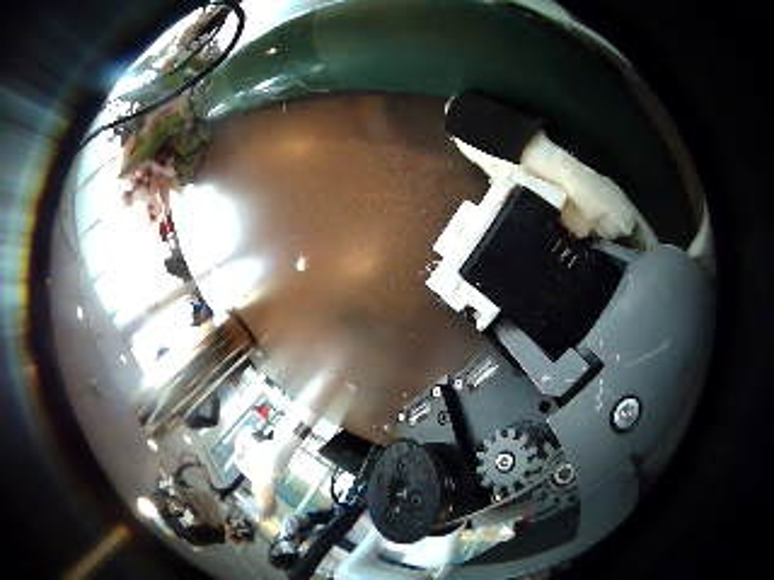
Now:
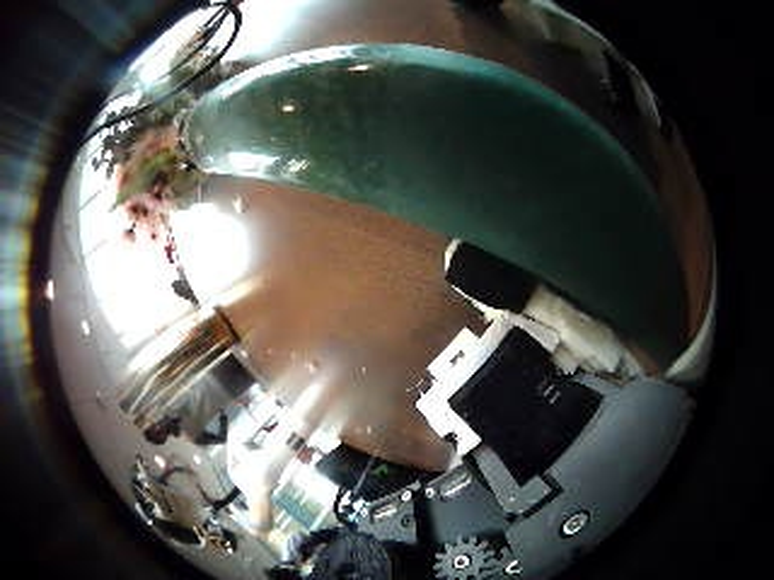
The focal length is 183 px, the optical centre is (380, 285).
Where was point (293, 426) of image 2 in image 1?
[300, 415]
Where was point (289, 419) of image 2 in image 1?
[295, 408]
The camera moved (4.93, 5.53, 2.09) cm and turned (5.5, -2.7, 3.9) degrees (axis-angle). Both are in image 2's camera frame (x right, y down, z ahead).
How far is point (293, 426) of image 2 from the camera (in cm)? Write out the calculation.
In image 1: (300, 415)
Lens distortion: too large to triangulate
Depth by eye ~ 38.9 cm
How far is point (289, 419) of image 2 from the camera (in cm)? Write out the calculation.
In image 1: (295, 408)
Lens distortion: too large to triangulate
Depth by eye ~ 40.6 cm
